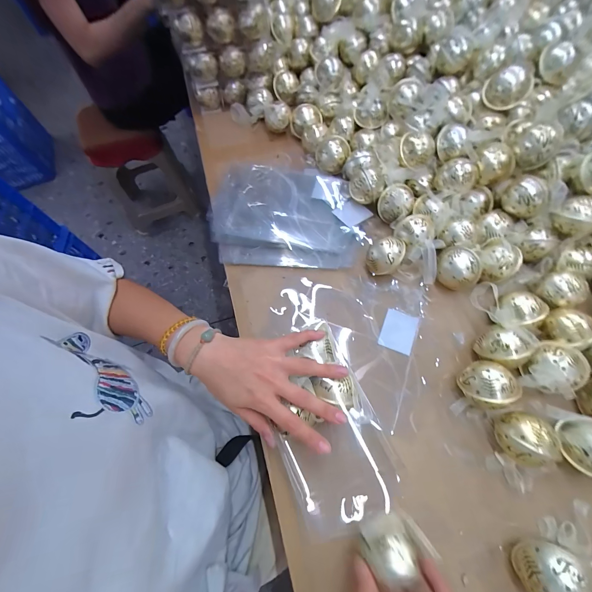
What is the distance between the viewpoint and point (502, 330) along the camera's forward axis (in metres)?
0.342

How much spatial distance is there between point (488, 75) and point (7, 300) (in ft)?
2.195

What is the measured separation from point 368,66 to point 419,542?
72.4 cm

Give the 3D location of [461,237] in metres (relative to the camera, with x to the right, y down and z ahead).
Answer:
(0.238, -0.085, 0.398)

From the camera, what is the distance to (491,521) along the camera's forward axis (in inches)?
11.85

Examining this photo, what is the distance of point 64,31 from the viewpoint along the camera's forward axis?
2.781ft

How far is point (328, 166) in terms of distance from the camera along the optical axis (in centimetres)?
51.5

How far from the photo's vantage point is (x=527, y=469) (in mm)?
302

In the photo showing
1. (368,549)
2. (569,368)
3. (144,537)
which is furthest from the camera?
(569,368)

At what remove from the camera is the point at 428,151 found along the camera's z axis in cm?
42.9

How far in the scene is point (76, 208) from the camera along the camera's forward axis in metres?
1.716

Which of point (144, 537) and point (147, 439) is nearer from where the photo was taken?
point (144, 537)

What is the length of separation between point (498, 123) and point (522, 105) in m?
0.048

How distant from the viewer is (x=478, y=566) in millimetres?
280

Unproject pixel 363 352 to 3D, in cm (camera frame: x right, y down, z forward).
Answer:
(9.2, 7.7, 37.6)

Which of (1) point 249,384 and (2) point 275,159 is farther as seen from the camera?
(2) point 275,159

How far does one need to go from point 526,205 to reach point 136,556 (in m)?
0.564

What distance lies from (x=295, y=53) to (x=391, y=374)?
66.5 centimetres

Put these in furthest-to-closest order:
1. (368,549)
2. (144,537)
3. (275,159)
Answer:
1. (275,159)
2. (368,549)
3. (144,537)

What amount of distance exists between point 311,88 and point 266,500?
0.780m

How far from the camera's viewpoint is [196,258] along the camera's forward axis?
146.4 cm

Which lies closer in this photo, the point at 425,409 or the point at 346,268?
the point at 425,409

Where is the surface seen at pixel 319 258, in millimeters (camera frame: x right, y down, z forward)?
(38, -60, 442)
